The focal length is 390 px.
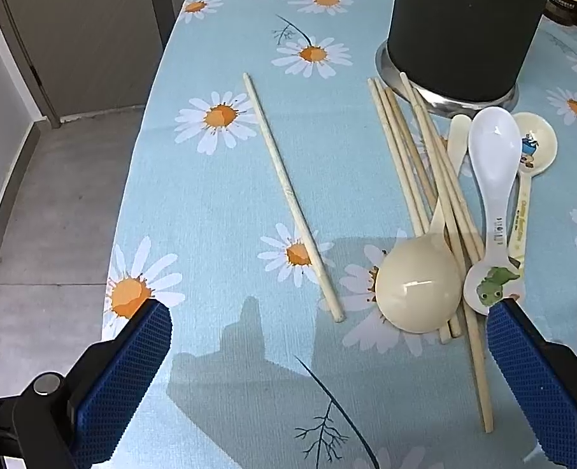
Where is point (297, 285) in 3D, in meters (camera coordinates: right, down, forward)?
(0.004, 0.025, 0.190)

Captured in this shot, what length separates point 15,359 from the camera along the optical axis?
1.014 m

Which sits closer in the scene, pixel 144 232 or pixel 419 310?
pixel 419 310

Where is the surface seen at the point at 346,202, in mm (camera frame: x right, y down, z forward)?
(32, -18, 214)

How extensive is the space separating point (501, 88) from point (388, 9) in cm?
16.3

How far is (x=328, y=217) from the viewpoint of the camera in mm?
210

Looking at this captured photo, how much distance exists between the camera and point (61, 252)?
3.990ft

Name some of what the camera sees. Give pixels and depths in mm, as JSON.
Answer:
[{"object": "grey tiled floor", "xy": [36, 239], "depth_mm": 1241}, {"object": "cream round-bowled ladle spoon", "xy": [419, 288], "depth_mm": 170}]

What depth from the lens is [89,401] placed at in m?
0.071

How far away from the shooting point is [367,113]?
0.824 ft

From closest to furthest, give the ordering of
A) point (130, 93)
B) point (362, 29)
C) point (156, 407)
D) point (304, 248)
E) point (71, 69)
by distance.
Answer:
point (156, 407) < point (304, 248) < point (362, 29) < point (71, 69) < point (130, 93)

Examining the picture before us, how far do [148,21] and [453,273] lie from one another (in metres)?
1.400

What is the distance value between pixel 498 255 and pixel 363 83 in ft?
0.534

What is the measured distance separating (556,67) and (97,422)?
413 millimetres

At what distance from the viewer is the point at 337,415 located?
15.7 cm

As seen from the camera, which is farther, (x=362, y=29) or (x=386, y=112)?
(x=362, y=29)

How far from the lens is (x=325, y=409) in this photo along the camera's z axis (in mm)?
159

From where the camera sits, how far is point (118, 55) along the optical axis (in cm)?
129.5
